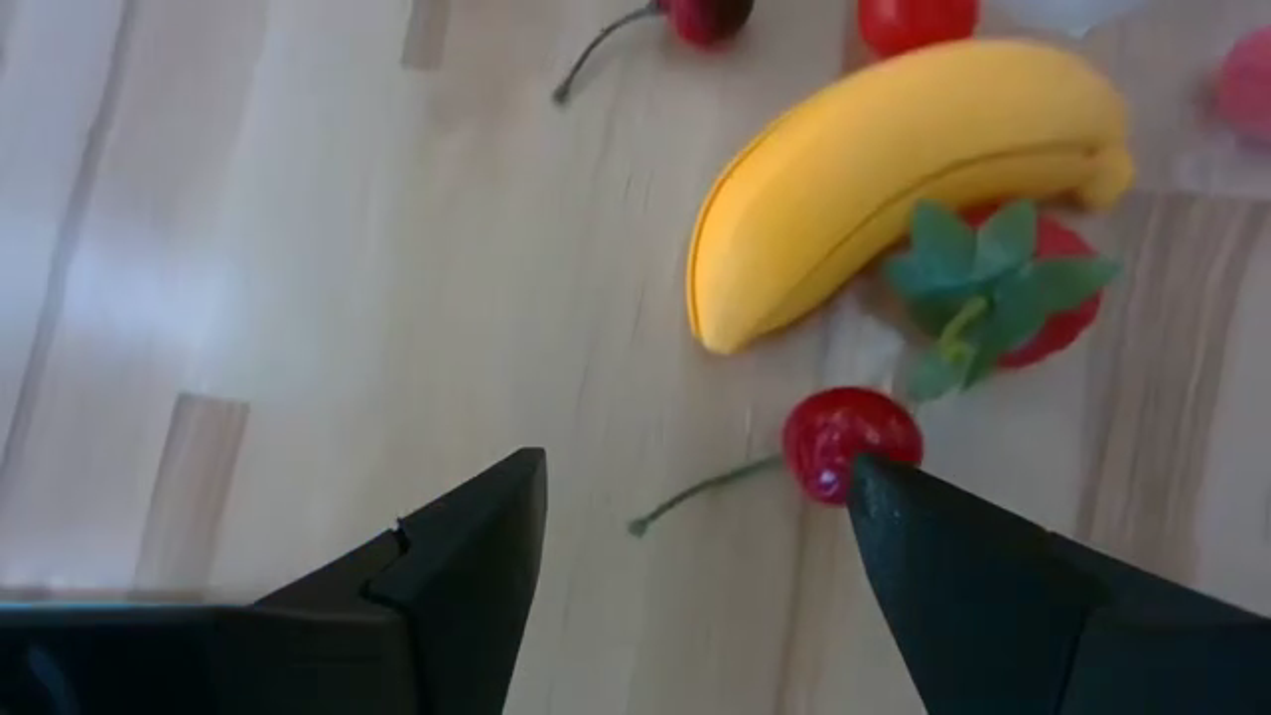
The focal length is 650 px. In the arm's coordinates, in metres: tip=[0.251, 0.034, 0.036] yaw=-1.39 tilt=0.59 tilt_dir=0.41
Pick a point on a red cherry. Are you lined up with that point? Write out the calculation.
Red cherry: at (850, 437)
Going straight down, the gripper lands at: (711, 482)
Gap right in the image ≈ 0.028 m
Gap up in the image ≈ 0.007 m
Image right, in the arm's axes = (cos(yaw), sin(yaw)) = (cos(-1.39), sin(-1.39)) = (0.180, -0.984)
Image up, in the arm's axes = (-sin(yaw), cos(yaw)) = (0.984, 0.180)
Move = gap right × image right + gap up × image up = 0.028 × (0.180, -0.984) + 0.007 × (0.984, 0.180) = (0.012, -0.026) m
New position = tip + move = (0.251, 0.034) + (0.012, -0.026) = (0.263, 0.008) m
Distance to move = √(0.012² + (-0.026)²) = 0.029 m
Lined up (within 0.02 m)? 0.029 ≥ 0.02, so no
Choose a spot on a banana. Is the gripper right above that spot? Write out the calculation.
Banana: at (892, 169)
Going straight down, the gripper lands at: (711, 482)
Gap right in the image ≈ 0.037 m
Gap up in the image ≈ 0.056 m
Image right, in the arm's axes = (cos(yaw), sin(yaw)) = (cos(-1.39), sin(-1.39)) = (0.180, -0.984)
Image up, in the arm's axes = (-sin(yaw), cos(yaw)) = (0.984, 0.180)
Move = gap right × image right + gap up × image up = 0.037 × (0.180, -0.984) + 0.056 × (0.984, 0.180) = (0.062, -0.026) m
New position = tip + move = (0.251, 0.034) + (0.062, -0.026) = (0.313, 0.008) m
Distance to move = √(0.062² + (-0.026)²) = 0.067 m
Lined up (within 0.02 m)? 0.067 ≥ 0.02, so no
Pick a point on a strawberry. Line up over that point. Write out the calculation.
Strawberry: at (1005, 279)
Going straight down, the gripper lands at: (711, 482)
Gap right in the image ≈ 0.055 m
Gap up in the image ≈ 0.035 m
Image right, in the arm's axes = (cos(yaw), sin(yaw)) = (cos(-1.39), sin(-1.39)) = (0.180, -0.984)
Image up, in the arm's axes = (-sin(yaw), cos(yaw)) = (0.984, 0.180)
Move = gap right × image right + gap up × image up = 0.055 × (0.180, -0.984) + 0.035 × (0.984, 0.180) = (0.044, -0.048) m
New position = tip + move = (0.251, 0.034) + (0.044, -0.048) = (0.295, -0.014) m
Distance to move = √(0.044² + (-0.048)²) = 0.065 m
Already lined up (within 0.02 m)? 0.065 ≥ 0.02, so no
